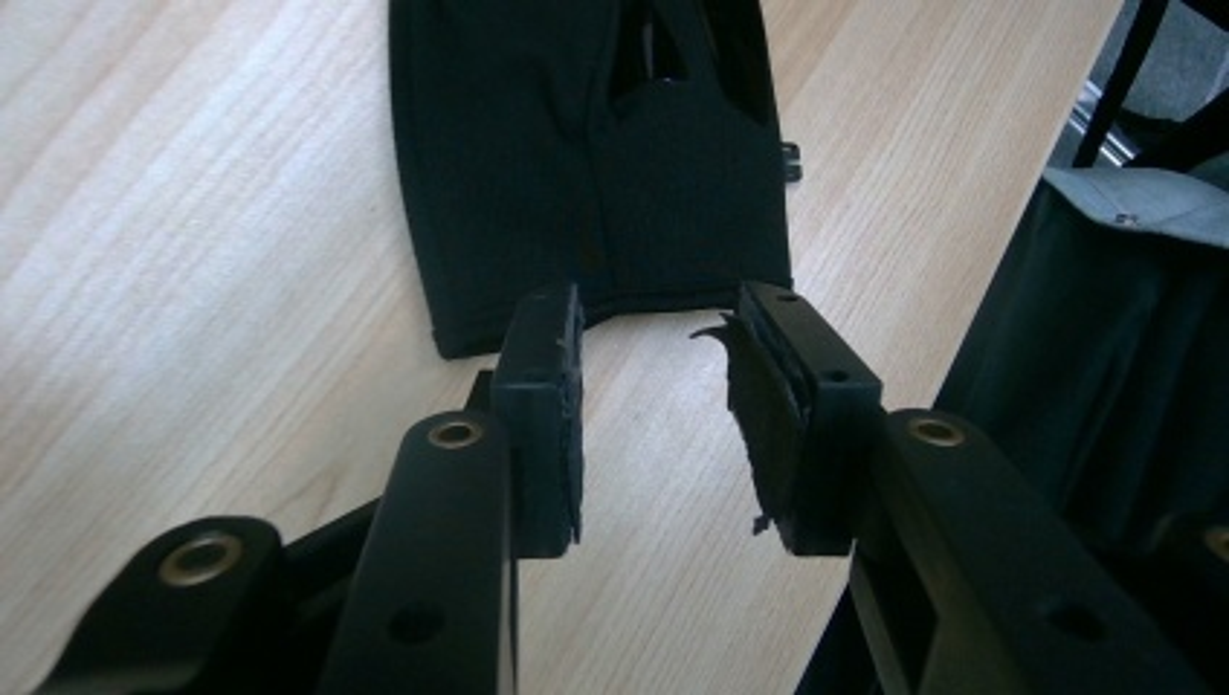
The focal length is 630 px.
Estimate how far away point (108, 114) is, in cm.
14.0
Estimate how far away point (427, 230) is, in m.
0.14
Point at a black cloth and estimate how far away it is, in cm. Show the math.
Position in the image: (586, 128)
Edges: (403, 181), (777, 139)
Apparent size = √((777 - 403)² + (181 - 139)²) = 376 px
Real size ≈ 9.4 cm
Distance from the camera = focal length × real size / apparent size = 630 × 9.4 / 376 = 15.8 cm
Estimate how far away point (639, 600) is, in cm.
15.3
